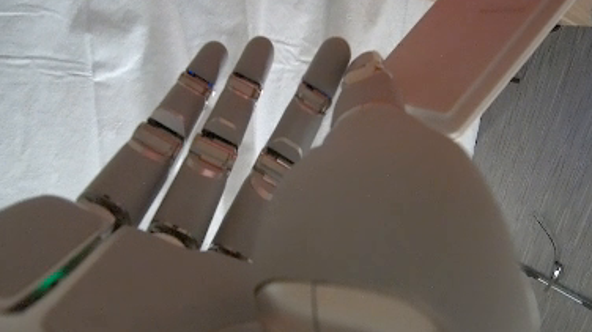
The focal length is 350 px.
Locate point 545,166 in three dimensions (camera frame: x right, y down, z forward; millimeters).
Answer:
(1216, 1, 1782)

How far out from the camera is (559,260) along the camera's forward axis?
174.3 centimetres

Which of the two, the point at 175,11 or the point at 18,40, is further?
the point at 175,11

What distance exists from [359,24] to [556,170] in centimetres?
163.2

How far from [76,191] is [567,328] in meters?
2.136

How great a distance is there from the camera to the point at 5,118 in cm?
36.2

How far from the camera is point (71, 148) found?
41.8 cm

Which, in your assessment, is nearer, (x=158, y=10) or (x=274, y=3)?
(x=158, y=10)

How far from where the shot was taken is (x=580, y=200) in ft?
5.539

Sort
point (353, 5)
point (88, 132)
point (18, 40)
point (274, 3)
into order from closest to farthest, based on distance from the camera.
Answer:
point (18, 40)
point (88, 132)
point (274, 3)
point (353, 5)

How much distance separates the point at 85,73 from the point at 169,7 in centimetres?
12.8

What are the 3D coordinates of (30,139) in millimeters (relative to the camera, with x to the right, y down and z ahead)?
(-305, -28, 384)

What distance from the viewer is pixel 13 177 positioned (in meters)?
0.382

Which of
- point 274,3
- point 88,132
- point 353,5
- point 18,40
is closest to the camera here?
point 18,40

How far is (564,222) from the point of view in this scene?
1.733m

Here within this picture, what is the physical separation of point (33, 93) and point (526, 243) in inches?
83.24

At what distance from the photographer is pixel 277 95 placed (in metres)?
0.593

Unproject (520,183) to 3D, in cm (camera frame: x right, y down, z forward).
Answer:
(114.5, 8.3, 186.1)

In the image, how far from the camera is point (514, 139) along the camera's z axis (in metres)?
1.884

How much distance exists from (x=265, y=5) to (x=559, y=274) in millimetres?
1916

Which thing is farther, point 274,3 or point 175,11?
point 274,3

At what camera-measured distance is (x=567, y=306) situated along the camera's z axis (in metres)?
1.721

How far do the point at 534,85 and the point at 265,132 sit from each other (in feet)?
5.785
